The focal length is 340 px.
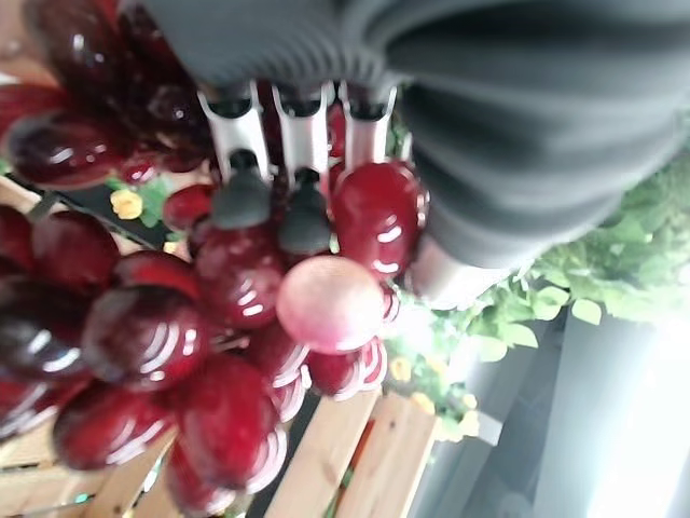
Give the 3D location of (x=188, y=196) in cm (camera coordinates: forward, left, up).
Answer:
(13.3, 6.4, 3.2)

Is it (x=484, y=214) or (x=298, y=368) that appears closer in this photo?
(x=484, y=214)

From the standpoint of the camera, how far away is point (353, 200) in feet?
0.32

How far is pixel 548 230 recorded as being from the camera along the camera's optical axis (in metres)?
0.07

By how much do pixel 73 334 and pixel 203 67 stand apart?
70mm

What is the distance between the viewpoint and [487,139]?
0.06 metres

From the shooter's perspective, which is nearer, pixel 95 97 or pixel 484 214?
pixel 484 214

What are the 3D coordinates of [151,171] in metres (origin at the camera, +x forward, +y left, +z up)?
(0.127, 0.075, 0.040)

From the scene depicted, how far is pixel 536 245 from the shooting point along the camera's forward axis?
0.07m

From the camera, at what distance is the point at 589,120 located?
0.150 feet

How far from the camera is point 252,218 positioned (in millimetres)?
99

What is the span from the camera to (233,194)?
100mm

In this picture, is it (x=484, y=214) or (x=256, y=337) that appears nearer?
(x=484, y=214)

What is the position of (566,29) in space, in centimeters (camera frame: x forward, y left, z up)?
(3.9, -2.5, 2.9)

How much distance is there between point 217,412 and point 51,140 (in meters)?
0.09

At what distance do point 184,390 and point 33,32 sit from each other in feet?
0.33

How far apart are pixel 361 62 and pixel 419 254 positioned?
1.99 inches

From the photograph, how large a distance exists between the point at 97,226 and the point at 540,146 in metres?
0.12

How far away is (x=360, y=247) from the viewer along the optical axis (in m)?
0.10

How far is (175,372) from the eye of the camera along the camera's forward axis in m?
0.08

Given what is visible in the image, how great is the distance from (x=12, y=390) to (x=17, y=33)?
9.2cm
